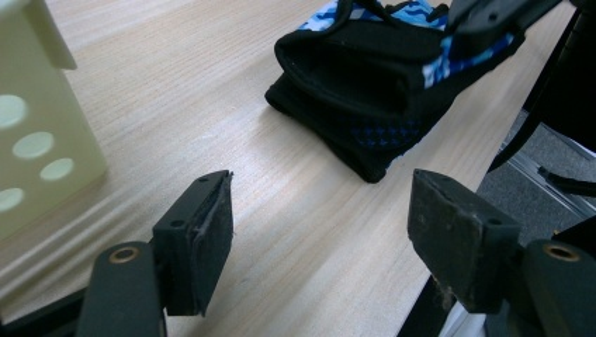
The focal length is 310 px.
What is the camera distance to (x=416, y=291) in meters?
0.131

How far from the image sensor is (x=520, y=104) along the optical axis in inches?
8.43

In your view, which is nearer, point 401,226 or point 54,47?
point 54,47

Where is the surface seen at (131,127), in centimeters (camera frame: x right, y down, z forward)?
(-7.2, -1.8, 13.1)

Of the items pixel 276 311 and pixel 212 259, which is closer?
pixel 212 259

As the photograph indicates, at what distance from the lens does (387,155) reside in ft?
0.492

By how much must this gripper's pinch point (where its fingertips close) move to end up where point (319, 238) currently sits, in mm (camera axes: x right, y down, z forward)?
(0, 22, 17)

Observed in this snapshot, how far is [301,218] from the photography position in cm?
13.2

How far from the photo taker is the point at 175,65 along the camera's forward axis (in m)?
0.152

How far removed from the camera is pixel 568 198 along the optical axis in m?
1.161

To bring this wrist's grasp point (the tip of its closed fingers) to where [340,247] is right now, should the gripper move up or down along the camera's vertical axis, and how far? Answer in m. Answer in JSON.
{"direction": "down", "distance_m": 0.027}

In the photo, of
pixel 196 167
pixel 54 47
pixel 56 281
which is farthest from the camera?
pixel 196 167

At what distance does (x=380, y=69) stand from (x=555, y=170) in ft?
4.867

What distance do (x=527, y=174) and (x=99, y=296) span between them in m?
1.491

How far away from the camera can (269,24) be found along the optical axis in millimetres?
184

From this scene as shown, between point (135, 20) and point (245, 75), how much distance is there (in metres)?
0.064

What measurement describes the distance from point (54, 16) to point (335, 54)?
0.450ft

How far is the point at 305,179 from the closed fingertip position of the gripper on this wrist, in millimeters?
29

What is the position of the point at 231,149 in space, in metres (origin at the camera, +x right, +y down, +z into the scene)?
(-0.030, -0.009, 0.139)

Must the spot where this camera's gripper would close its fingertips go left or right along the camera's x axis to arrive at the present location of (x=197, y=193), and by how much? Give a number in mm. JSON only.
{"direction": "left", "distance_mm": 36}

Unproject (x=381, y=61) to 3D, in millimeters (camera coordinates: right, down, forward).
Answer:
(32, -41, 116)

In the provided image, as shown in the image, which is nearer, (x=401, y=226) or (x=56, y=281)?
(x=56, y=281)

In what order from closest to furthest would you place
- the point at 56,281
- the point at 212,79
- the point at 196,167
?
the point at 56,281
the point at 196,167
the point at 212,79

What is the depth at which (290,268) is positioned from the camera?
0.121 metres

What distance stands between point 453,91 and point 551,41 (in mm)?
234

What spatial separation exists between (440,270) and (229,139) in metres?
0.101

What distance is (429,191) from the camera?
3.35 inches
